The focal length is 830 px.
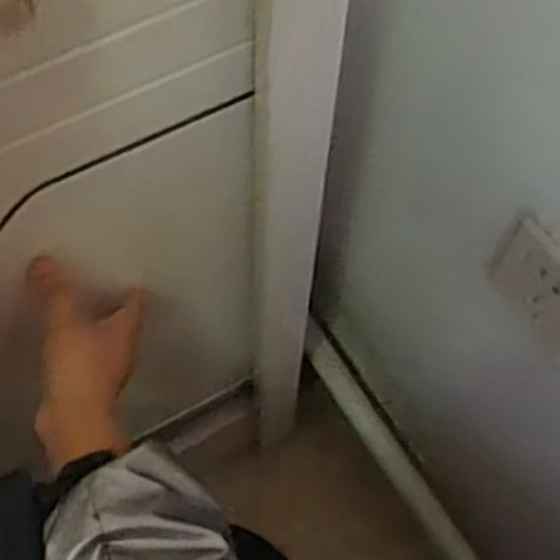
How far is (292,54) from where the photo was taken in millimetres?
484

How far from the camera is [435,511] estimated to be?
922 mm

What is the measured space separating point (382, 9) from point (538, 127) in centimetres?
17.6

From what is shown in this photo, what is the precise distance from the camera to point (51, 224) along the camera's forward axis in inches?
30.40

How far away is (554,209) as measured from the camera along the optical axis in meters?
0.603

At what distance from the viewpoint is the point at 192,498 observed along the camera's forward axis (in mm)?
478

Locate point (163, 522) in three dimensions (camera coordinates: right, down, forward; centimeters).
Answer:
(-6.6, 13.7, 45.8)

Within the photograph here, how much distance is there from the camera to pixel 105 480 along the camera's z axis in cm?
46.1

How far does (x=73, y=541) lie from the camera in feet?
1.458

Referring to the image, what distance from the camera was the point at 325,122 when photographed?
21.73 inches

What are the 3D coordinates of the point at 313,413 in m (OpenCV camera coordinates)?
(0.041, 0.167, 1.029)

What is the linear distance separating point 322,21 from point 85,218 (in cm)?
37.0

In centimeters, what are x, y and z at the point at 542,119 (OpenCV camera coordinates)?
(18.5, -11.2, 61.5)

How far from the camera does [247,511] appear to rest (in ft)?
3.764

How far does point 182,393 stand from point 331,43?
491 millimetres

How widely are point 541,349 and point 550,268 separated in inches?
3.32

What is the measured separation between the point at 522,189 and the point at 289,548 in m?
0.673

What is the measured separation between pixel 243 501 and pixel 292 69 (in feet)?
2.580
